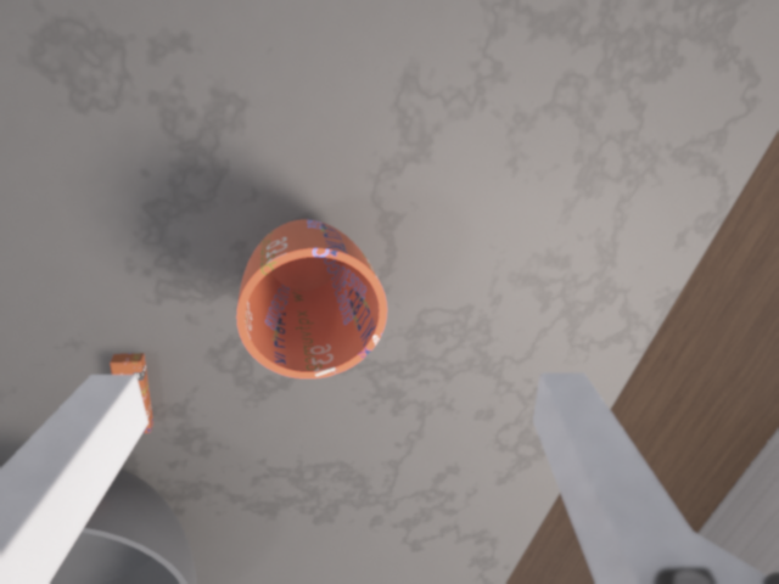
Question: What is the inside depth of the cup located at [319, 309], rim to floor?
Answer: Around 6.5 cm

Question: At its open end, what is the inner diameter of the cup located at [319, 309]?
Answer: Around 5.8 cm

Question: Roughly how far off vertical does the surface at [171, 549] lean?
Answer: Around 5°

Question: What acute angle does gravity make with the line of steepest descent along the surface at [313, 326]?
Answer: Around 9°

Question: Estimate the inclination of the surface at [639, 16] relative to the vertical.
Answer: Around 90°

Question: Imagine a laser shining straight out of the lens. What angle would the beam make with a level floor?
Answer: Around 60°

